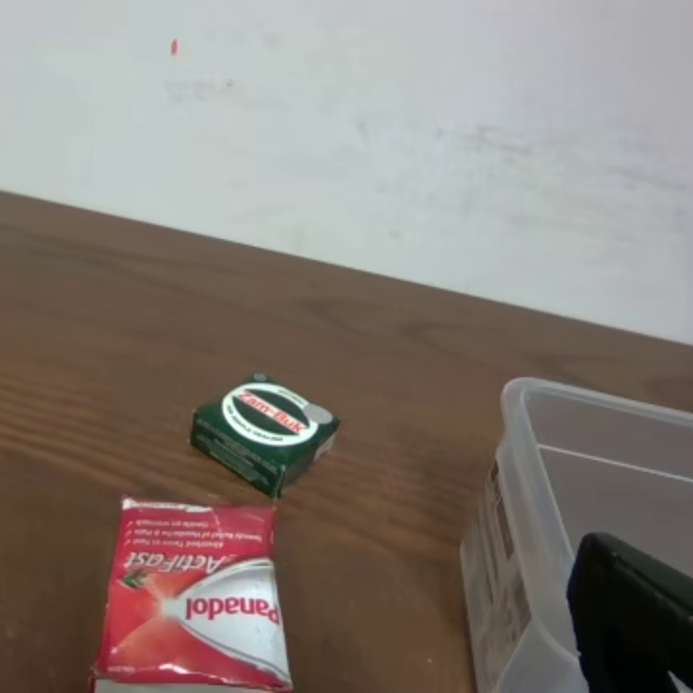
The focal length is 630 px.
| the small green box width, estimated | 6 centimeters |
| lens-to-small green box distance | 34 centimeters |
